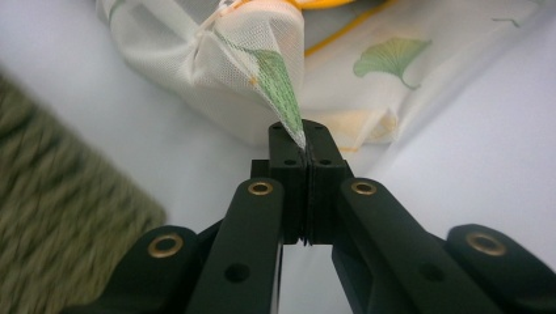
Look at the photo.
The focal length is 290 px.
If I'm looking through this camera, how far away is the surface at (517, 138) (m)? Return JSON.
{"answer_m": 0.163}
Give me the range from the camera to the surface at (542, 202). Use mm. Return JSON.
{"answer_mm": 143}
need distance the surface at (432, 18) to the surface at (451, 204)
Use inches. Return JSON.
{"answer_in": 5.3}
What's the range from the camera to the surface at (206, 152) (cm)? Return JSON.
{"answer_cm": 16.3}
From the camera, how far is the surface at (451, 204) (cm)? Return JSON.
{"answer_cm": 14.3}
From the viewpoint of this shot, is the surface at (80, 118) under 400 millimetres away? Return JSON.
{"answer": true}
